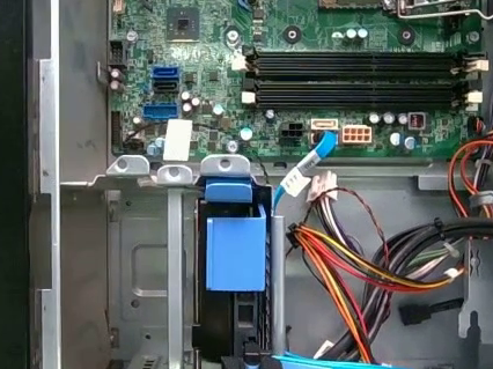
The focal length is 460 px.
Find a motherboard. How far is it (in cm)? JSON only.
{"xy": [259, 31], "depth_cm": 29.7}
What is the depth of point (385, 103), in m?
0.291
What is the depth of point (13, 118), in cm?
14.4
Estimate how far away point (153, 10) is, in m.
0.297
